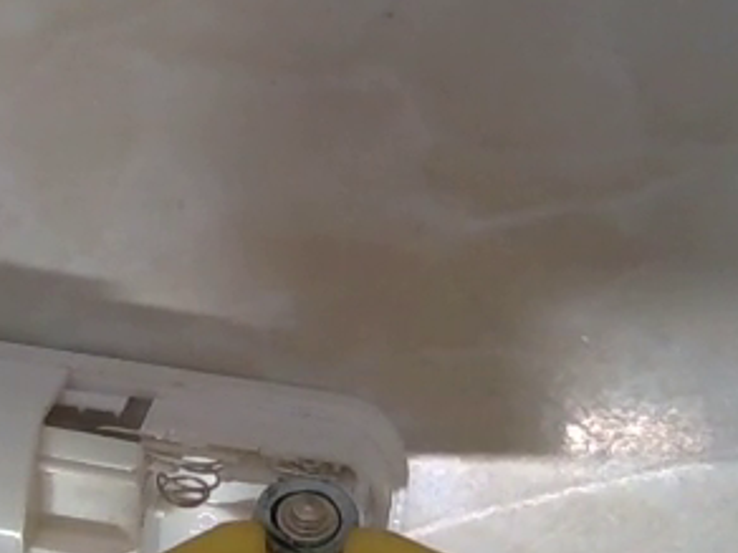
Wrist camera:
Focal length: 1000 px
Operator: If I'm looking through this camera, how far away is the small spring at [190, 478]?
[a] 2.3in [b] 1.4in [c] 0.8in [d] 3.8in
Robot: d
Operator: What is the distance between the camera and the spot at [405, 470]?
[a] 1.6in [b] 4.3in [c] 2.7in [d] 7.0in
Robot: b
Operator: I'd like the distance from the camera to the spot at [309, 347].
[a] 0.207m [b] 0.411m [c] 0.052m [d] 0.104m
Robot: d
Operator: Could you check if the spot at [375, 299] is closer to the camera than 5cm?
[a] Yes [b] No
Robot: b
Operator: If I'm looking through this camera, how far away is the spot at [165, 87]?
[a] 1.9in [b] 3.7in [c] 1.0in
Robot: b
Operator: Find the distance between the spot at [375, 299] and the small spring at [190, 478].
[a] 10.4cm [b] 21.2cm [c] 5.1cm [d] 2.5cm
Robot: d
